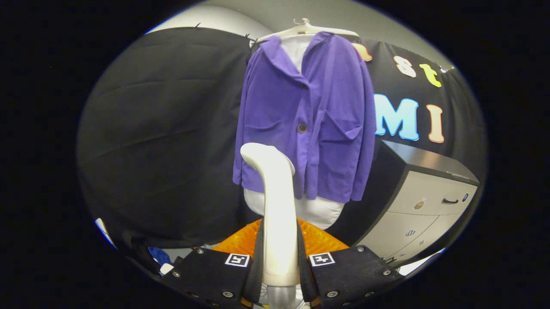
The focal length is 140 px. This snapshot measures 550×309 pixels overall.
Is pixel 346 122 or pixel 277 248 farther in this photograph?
pixel 346 122

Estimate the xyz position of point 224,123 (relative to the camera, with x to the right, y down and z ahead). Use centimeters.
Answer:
(-37.5, -28.4, 88.2)

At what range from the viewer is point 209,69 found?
2.126ft

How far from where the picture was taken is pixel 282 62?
28.5cm

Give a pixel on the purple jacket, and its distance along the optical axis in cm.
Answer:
(301, 120), 30.9 cm

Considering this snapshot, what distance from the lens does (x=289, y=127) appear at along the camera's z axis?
0.339m

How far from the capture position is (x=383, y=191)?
31.5 cm

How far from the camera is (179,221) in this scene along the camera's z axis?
72.5 cm

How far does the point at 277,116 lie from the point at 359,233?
519 mm

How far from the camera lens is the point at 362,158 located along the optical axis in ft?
0.968

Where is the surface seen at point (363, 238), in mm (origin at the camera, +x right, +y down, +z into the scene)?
(291, 313, 351)

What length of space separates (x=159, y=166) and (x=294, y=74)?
837mm

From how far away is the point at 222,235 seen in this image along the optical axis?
3.408ft

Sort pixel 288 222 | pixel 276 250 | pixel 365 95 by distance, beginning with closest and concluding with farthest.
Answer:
pixel 276 250 → pixel 288 222 → pixel 365 95

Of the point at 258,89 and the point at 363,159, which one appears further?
the point at 258,89

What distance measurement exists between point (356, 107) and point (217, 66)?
37.15 inches

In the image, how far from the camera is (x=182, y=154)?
69.5 centimetres

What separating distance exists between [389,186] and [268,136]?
14.52 inches
